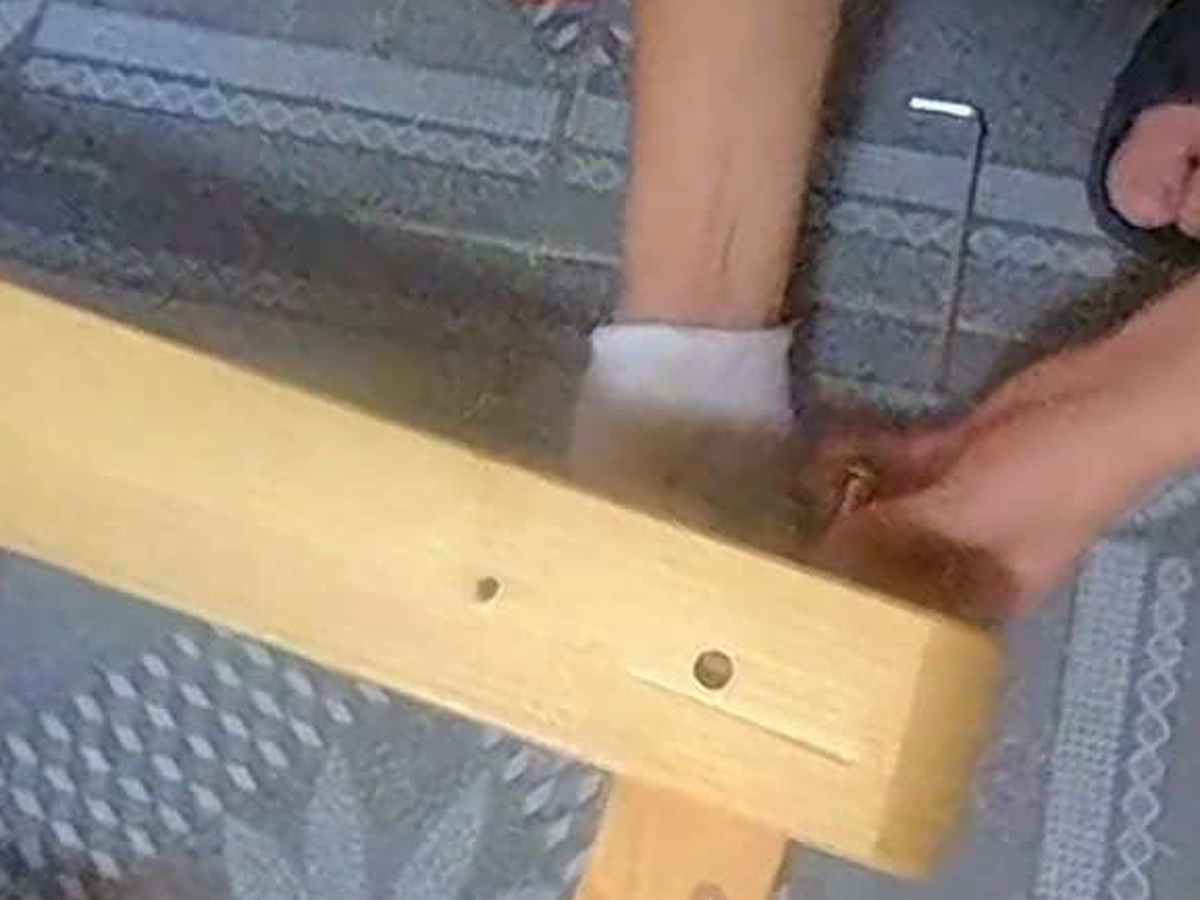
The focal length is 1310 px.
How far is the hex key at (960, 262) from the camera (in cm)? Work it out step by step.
Opposite edges: (917, 93), (943, 392)
Real size ≈ 12.0 cm
Size in the image = sqrt((943 - 917)^2 + (392 - 93)^2) = 300 px
Depth = focal length * real size / size in the image = 1310 * 12.0 / 300 = 52.4 cm
